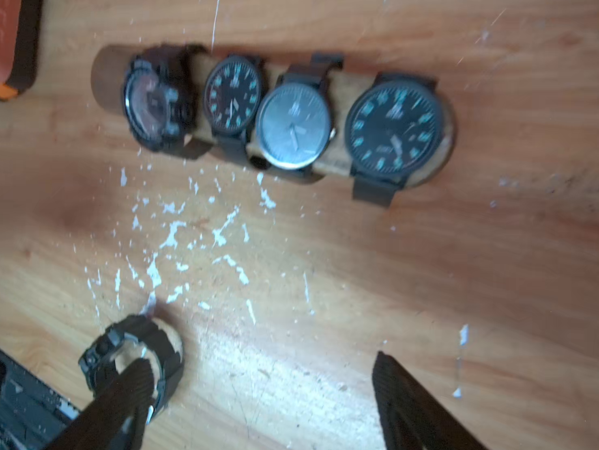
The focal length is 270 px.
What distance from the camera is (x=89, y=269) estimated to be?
27.8cm

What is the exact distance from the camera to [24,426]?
27.7 cm

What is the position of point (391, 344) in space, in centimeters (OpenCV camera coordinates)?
(6.2, 7.6, 20.0)

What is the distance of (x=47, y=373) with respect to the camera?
274 mm

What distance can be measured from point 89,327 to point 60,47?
36.4 cm

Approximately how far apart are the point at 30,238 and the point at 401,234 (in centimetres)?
43.0

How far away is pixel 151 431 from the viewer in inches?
9.31

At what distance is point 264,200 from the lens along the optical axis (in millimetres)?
236

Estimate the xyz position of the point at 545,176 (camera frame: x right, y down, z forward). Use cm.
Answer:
(15.2, -2.9, 19.2)

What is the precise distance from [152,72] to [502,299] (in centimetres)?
25.1

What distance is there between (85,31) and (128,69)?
29.7 centimetres

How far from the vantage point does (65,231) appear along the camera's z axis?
0.293 m

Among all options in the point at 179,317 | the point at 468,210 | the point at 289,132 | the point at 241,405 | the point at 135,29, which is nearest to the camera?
the point at 289,132

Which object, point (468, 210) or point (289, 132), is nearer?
point (289, 132)

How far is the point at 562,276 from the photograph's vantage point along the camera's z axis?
18.4cm

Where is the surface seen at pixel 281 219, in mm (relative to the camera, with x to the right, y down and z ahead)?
(-17, -5, 231)

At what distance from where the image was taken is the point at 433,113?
123mm

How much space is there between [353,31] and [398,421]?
0.253m

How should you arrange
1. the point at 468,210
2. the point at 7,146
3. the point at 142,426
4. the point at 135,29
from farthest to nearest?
the point at 7,146, the point at 135,29, the point at 468,210, the point at 142,426

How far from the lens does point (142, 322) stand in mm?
228

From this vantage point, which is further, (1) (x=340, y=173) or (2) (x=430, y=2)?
(2) (x=430, y=2)

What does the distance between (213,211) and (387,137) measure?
17.1cm

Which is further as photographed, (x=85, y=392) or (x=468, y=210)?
(x=85, y=392)
